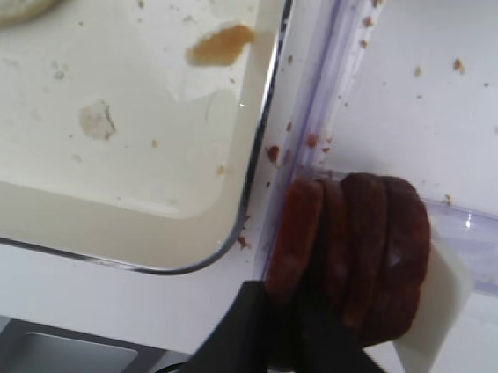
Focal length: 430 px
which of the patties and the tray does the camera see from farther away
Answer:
the tray
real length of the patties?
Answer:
3.4 cm
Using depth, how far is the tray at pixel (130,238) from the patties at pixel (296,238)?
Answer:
8.0 cm
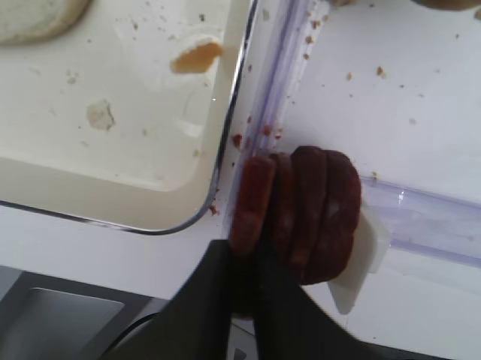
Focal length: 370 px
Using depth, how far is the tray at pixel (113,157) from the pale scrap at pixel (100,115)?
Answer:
2.1 cm
